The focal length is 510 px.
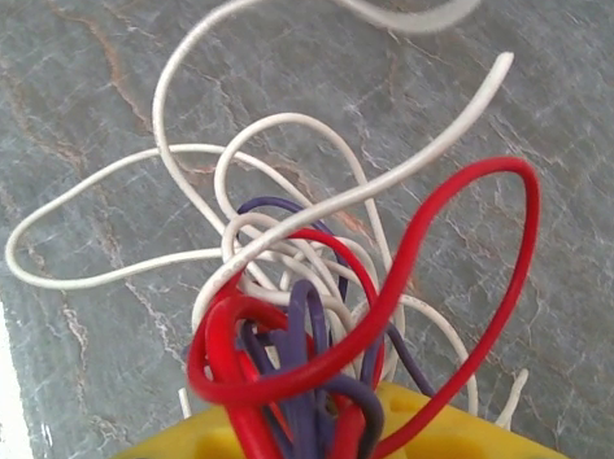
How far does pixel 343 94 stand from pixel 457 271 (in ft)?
0.315

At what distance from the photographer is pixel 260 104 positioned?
0.749 feet

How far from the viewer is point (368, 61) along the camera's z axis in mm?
241

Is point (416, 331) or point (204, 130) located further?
point (204, 130)

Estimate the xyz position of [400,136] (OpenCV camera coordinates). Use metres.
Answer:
(0.043, -0.042, 0.228)

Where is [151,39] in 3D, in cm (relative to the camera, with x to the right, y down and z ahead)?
(-7.2, -8.8, 23.5)

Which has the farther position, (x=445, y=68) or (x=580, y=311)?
(x=445, y=68)

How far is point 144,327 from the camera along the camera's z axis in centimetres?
19.2

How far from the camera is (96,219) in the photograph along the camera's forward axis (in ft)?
0.671

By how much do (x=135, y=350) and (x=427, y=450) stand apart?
0.143 metres

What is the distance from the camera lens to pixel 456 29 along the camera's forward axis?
0.827 ft

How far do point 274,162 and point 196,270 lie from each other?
0.056 metres

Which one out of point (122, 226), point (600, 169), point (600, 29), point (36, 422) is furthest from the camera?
point (600, 29)

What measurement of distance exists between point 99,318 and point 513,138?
7.62 inches

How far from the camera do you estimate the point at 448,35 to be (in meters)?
0.250

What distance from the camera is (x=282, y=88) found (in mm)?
232

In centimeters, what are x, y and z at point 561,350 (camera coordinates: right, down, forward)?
(10.3, 4.9, 20.0)

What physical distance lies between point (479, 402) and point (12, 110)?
223mm

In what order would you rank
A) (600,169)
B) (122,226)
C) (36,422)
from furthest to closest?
(600,169), (122,226), (36,422)

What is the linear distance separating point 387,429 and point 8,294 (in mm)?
170

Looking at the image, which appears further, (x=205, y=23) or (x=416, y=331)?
(x=205, y=23)

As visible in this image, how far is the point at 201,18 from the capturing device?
24.2 cm

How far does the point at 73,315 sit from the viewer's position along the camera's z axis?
0.192 meters
